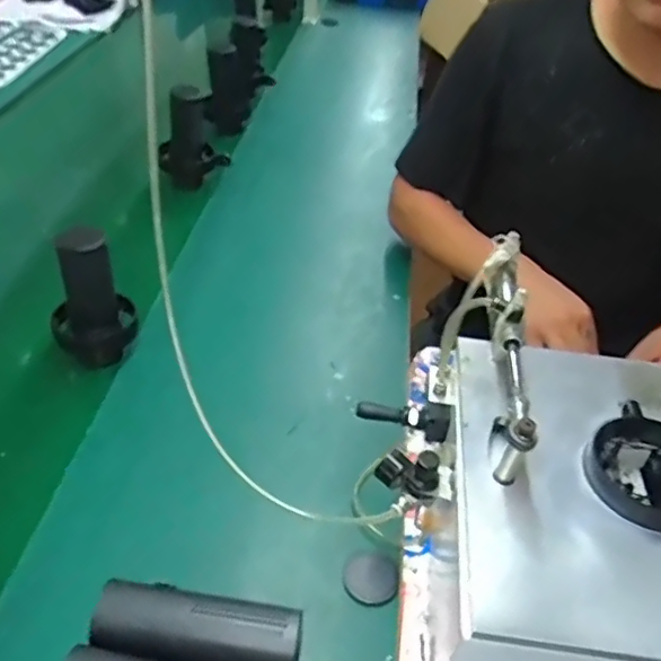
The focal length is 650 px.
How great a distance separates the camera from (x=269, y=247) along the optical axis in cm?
104.0

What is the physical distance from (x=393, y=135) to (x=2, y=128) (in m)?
0.867

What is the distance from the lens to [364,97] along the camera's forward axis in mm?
1824

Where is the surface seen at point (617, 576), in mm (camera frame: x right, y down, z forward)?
(207, 178, 468)

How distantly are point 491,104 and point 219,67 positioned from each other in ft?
2.243

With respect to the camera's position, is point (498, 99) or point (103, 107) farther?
point (103, 107)

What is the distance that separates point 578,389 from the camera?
61.0cm

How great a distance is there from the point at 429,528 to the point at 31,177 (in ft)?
4.096

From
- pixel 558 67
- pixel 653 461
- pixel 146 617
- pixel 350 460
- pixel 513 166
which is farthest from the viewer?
pixel 513 166

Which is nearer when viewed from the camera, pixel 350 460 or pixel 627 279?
pixel 350 460

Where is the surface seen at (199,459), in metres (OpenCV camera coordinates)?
(-0.134, 0.132, 0.660)

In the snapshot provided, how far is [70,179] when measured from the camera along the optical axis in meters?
1.480

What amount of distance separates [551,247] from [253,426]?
62.8cm

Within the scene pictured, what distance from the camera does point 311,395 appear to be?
791mm

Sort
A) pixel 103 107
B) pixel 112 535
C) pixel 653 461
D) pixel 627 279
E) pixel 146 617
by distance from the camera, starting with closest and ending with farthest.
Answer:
pixel 146 617 → pixel 653 461 → pixel 112 535 → pixel 627 279 → pixel 103 107

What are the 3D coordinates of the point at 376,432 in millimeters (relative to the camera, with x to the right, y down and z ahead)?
(52, 116, 738)

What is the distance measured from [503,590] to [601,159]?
2.025 ft

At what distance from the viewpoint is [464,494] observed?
20.27 inches

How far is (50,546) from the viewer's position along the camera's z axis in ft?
2.036

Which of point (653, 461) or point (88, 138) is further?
point (88, 138)

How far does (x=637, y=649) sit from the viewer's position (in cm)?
42.8

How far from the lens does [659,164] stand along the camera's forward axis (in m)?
0.854

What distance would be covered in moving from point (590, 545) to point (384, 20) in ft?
6.193
